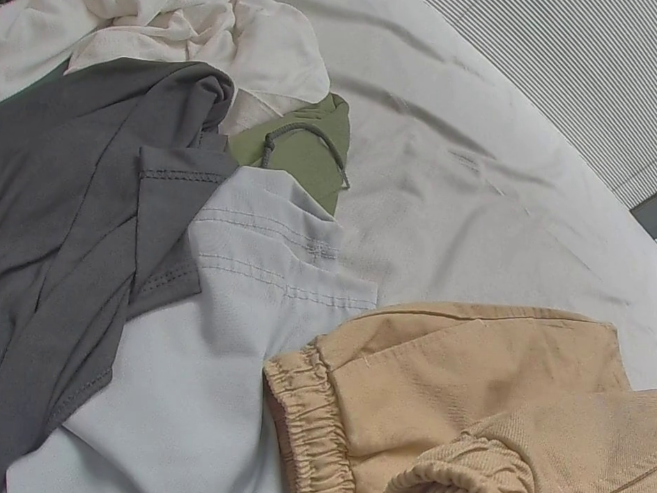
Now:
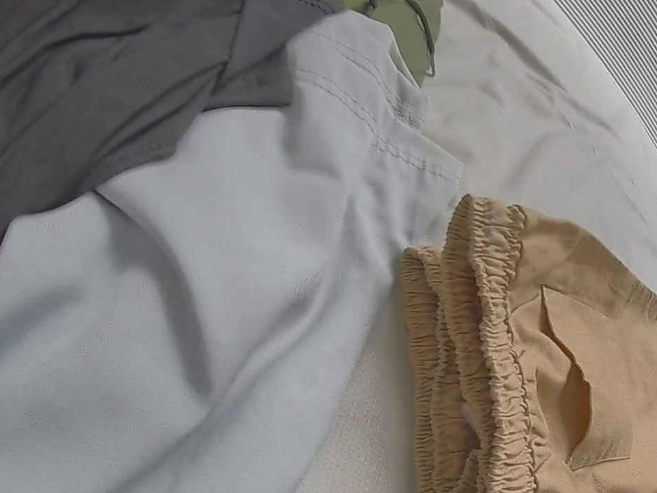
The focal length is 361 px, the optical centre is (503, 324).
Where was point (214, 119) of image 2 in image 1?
[137, 328]
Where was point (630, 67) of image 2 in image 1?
[564, 105]
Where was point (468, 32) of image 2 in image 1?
[383, 125]
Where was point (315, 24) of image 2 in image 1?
[209, 199]
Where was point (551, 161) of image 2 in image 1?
[480, 242]
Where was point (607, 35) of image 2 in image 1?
[537, 77]
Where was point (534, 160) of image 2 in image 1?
[462, 248]
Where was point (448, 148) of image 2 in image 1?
[368, 269]
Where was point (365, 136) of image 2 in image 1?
[277, 298]
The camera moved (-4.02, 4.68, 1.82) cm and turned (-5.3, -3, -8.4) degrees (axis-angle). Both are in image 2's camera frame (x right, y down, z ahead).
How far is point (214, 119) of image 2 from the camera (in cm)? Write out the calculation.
In image 1: (137, 328)
Lens distortion: too large to triangulate
Depth by eye ≈ 10.2 cm
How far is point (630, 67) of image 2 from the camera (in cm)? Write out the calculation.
In image 1: (564, 105)
Lens distortion: too large to triangulate
Depth by eye ≈ 98.8 cm
